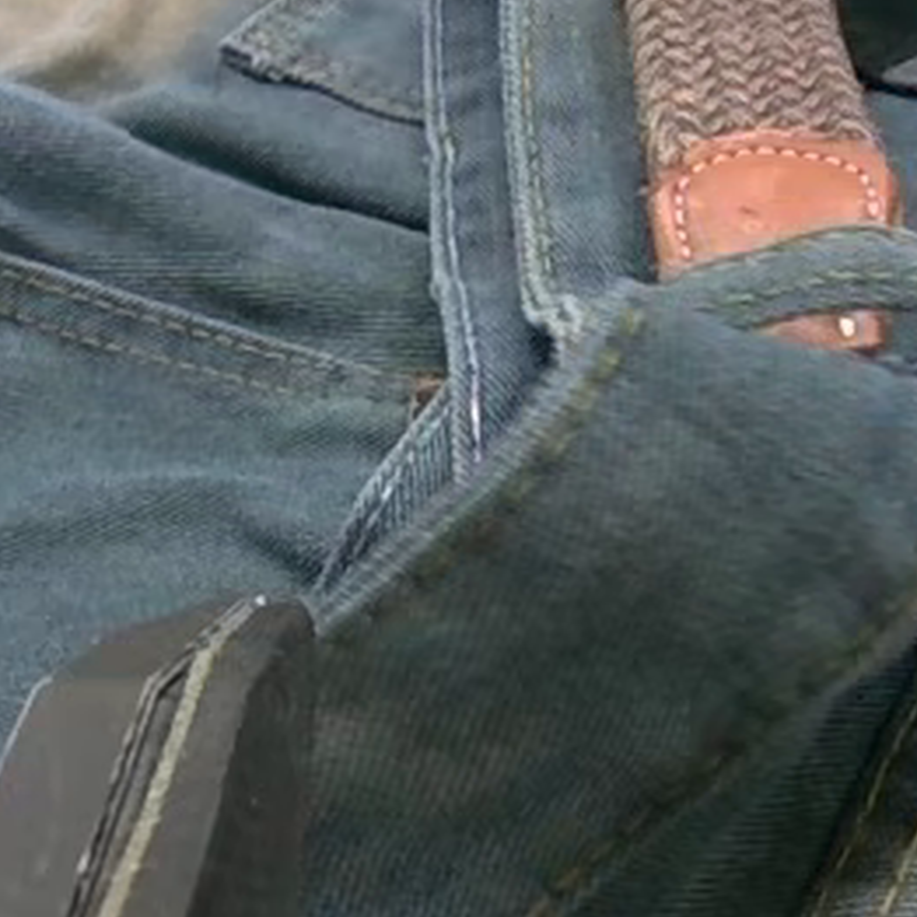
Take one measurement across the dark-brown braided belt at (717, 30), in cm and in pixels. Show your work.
True size ≈ 3.2 cm
Edge pixels: (635, 42), (833, 14)
Size in pixels = √((833 - 635)² + (42 - 14)²) = 200 px
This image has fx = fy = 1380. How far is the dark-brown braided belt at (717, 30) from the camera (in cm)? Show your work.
Depth = focal length · true size / size in pixels = 1380 · 3.2 / 200 = 22.1 cm
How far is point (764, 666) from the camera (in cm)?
13.7
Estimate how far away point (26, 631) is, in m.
0.184
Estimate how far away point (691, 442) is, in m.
0.126
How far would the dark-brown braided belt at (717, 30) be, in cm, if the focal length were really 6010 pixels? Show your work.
Depth = focal length · true size / size in pixels = 6010 · 3.2 / 200 = 96.2 cm
